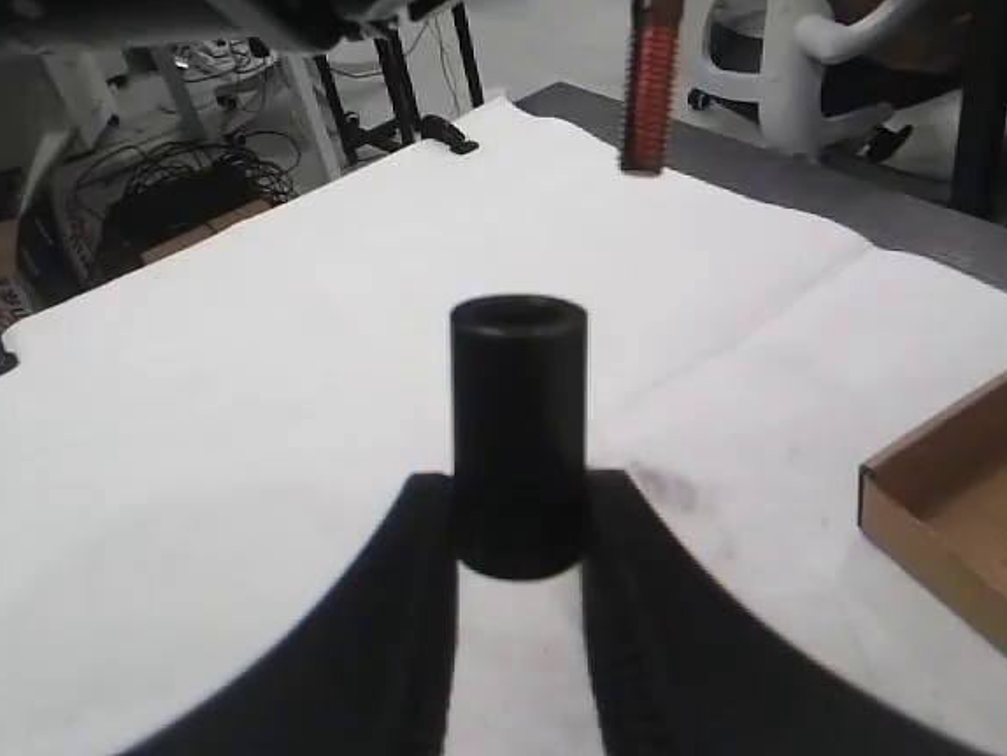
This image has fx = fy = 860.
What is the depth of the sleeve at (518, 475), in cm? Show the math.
Real size ≈ 3.7 cm
Opposite edges: (518, 295), (518, 579)
Size in the image = 579 − 295 = 284 px
Depth = focal length × real size ÷ size in the image = 860 × 3.7 ÷ 284 = 11.2 cm
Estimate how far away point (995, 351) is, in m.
0.464
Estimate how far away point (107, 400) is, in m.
0.566
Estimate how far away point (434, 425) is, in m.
0.493
